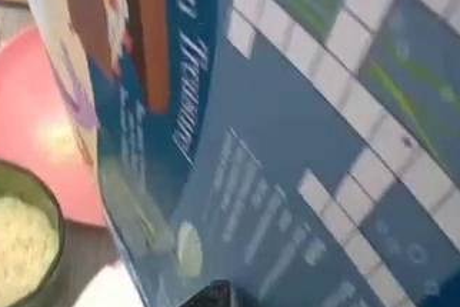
- The gripper won't move. Which way, right or left in this image, does the plate near (26, 117) have to travel to get in line with it?
- Right
- Does a 120 mm forward stroke of the gripper carry the fingertips past the plate near (26, 117)?
- No
